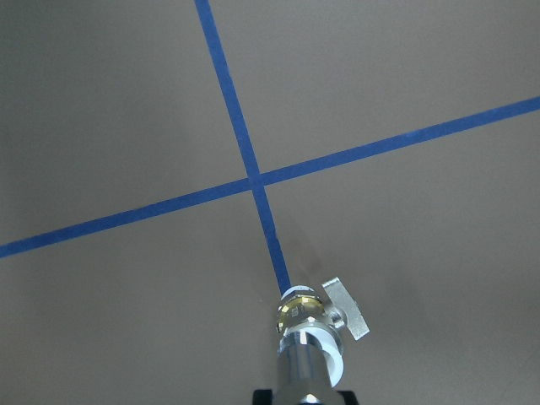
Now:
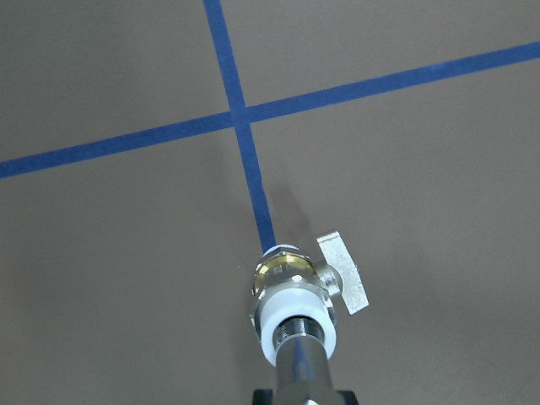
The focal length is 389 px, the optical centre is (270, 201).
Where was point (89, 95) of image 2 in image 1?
[136, 171]
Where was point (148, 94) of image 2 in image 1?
[183, 168]
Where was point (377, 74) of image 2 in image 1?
[364, 143]
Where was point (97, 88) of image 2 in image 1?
[142, 165]
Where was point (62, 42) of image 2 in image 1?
[115, 132]
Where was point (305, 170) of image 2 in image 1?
[311, 220]
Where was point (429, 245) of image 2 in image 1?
[415, 276]
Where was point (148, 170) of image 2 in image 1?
[185, 227]
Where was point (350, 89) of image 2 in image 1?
[343, 156]
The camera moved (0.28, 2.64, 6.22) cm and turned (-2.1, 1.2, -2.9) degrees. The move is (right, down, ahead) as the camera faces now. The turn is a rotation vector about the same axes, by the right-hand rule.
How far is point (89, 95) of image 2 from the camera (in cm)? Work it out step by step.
Same point in image 1: (136, 171)
Lens distortion: small
With the camera's turn undone = (136, 171) rotated by (2.1, -1.2, 2.9) degrees = (128, 149)
Parallax in y = 149 - 95 = 54 px
Pixels from centre = 149 - 201 = -52 px
Depth = (focal length * move down - pixels from centre * move ahead) / parallax = (389 * 2.64 - (-52) * 6.22) / 54 = (1026.96 - (-323.44)) / 54 = 1350.4 / 54 = 25.0 cm
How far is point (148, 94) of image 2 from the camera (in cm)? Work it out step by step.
Same point in image 1: (183, 168)
Lens distortion: small
With the camera's turn undone = (183, 168) rotated by (2.1, -1.2, 2.9) degrees = (176, 149)
Parallax in y = 149 - 94 = 55 px
Pixels from centre = 149 - 201 = -52 px
Depth = (focal length * move down - pixels from centre * move ahead) / parallax = (389 * 2.64 - (-52) * 6.22) / 55 = (1026.96 - (-323.44)) / 55 = 1350.4 / 55 = 24.6 cm
